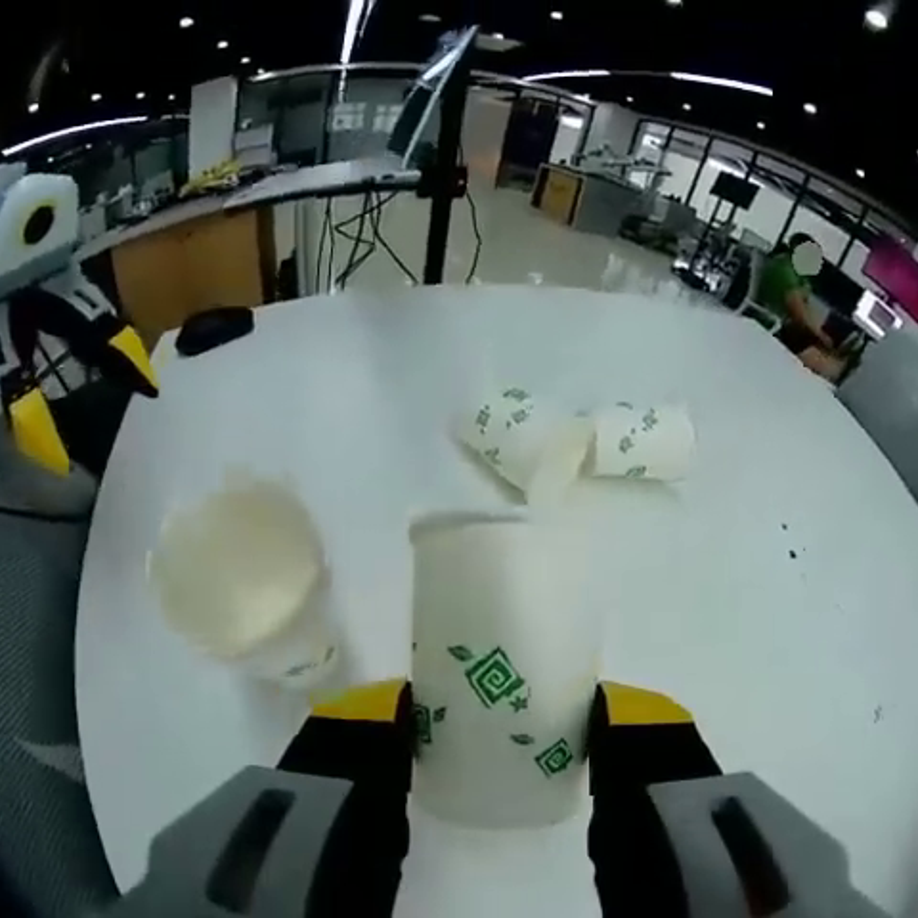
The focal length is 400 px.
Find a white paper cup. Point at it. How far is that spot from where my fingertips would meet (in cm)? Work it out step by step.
Where the fingertips would meet: at (534, 648), depth ≈ 12.8 cm
White paper cup: at (643, 440), depth ≈ 28.6 cm
Ahead = object depth - fingertip depth = 28.6 - 12.8 = 15.8 cm
Right of the fingertips ≈ 9.6 cm
Down from the fingertips ≈ -8.9 cm
Total distance = √(ahead² + right² + down²) = √(15.8² + 9.6² + (-8.9)²) = 20.5 cm
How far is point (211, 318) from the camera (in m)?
0.339
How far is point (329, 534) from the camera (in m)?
0.242
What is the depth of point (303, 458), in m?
0.276
